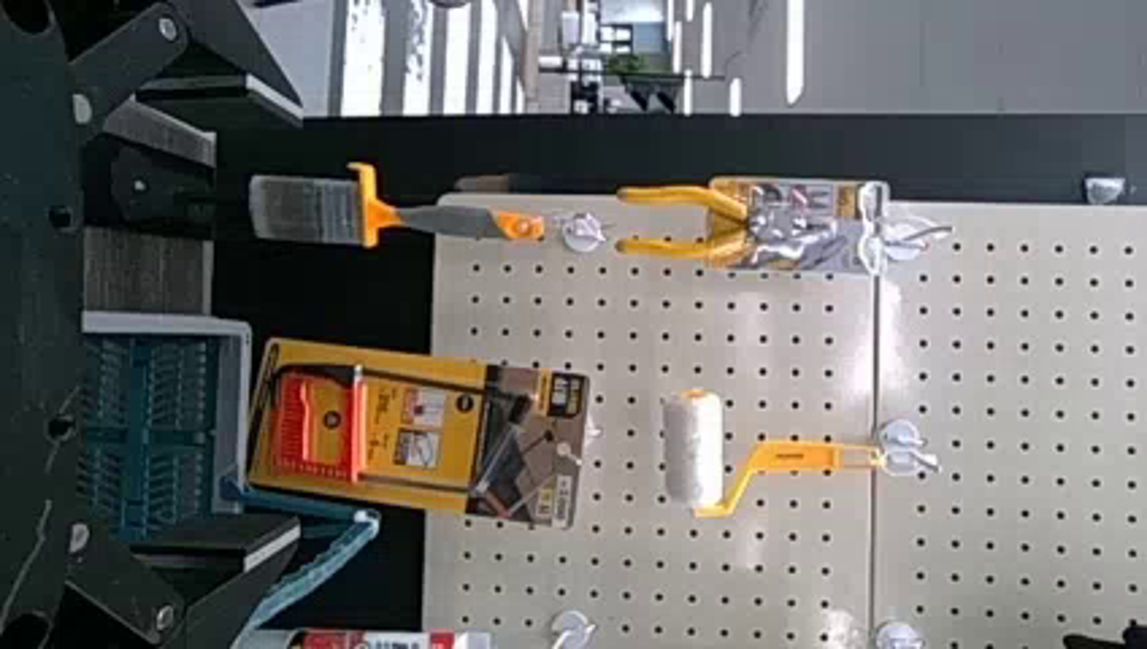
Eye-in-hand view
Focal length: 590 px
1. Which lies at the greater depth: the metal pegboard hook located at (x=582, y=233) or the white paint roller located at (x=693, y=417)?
The metal pegboard hook is the more distant one.
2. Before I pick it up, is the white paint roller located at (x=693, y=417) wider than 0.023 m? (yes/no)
yes
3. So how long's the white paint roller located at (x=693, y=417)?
Approximately 0.083 m.
